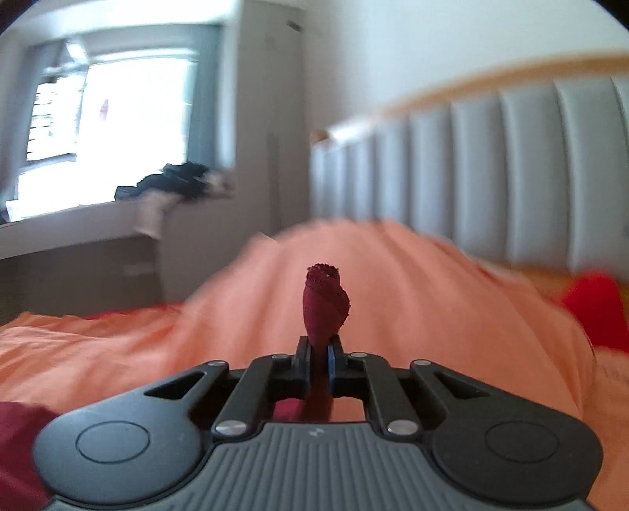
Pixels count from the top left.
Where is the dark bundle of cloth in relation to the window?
It is lying on the ledge just below the window.

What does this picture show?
A gripper pinches a piece of dark red fabric above a bed with rumpled orange bedding, with a padded headboard and a bright window behind.

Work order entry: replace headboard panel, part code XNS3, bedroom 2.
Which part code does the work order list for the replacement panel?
The work order lists part code XNS3.

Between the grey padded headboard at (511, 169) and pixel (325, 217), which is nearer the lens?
grey padded headboard at (511, 169)

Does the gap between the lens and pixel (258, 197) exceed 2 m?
nope

